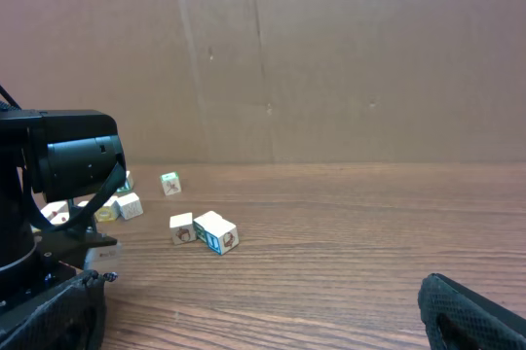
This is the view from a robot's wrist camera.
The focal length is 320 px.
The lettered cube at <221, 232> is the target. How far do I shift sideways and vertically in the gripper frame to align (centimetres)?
6.3cm left, then 16.2cm down
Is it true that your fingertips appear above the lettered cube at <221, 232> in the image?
no
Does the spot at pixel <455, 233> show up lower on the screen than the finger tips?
no
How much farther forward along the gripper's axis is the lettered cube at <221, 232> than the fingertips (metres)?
roughly 0.259m
